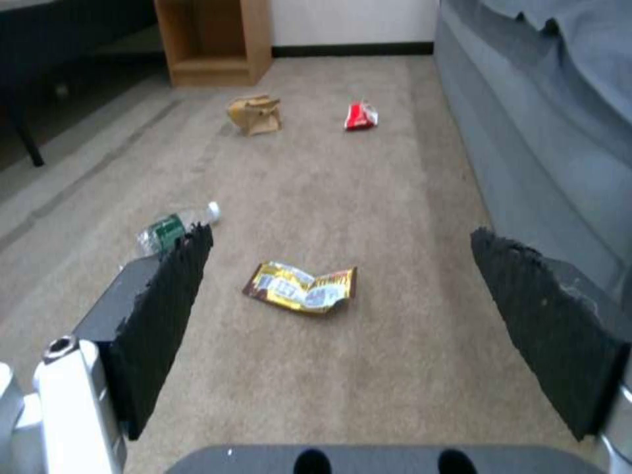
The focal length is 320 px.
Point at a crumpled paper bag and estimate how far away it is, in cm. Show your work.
Location: (255, 114)
Edges: (230, 119), (279, 112)
Span in the image = sqrt((279 - 230)^2 + (119 - 112)^2) = 49 px
Real span: about 16.5 cm
Distance from the camera = focal length * real span / span in the image = 320 * 16.5 / 49 = 107.8 cm
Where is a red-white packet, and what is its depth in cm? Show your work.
Location: (361, 116)
Edges: (347, 115), (378, 115)
Span in the image = 378 - 347 = 31 px
Real span: about 10.5 cm
Distance from the camera = focal length * real span / span in the image = 320 * 10.5 / 31 = 108.4 cm
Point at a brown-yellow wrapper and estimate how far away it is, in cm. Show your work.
Location: (301, 289)
Edges: (297, 311), (300, 270)
Span in the image = sqrt((300 - 297)^2 + (311 - 270)^2) = 41 px
Real span: about 7.3 cm
Distance from the camera = focal length * real span / span in the image = 320 * 7.3 / 41 = 57.0 cm
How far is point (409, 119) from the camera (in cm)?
110.2
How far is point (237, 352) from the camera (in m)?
0.509
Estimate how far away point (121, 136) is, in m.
1.139
